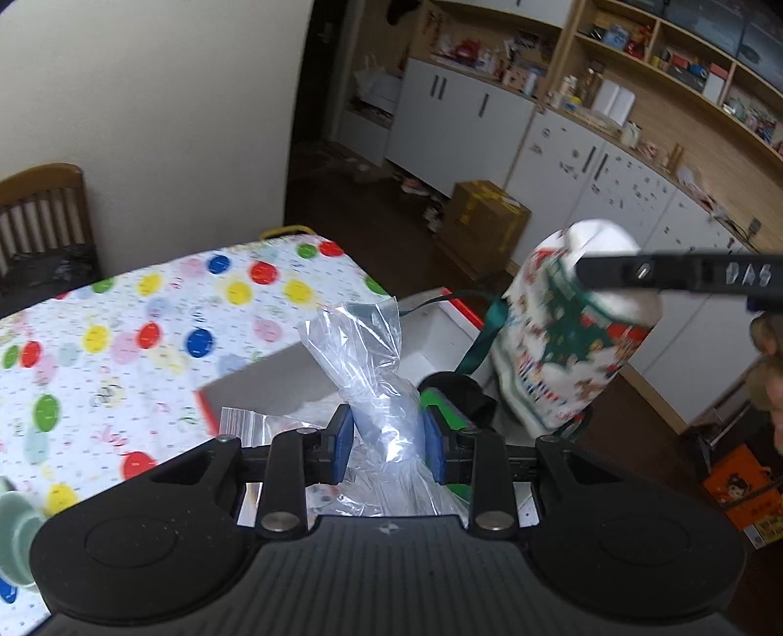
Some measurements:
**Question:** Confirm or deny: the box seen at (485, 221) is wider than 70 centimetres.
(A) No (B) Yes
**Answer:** (A)

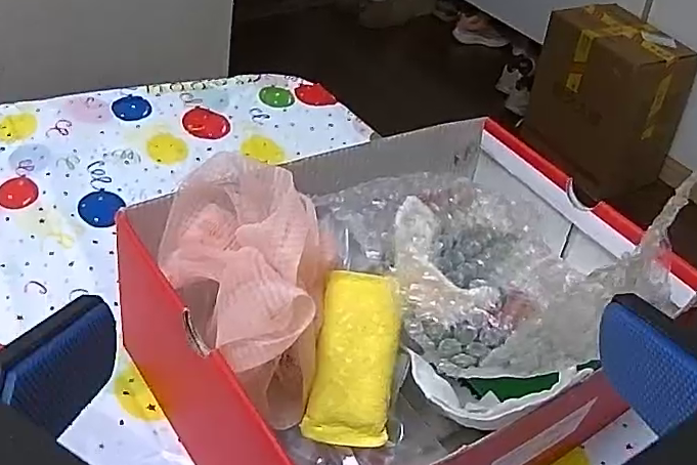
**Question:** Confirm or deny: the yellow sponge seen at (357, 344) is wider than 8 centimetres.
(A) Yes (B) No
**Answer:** (B)

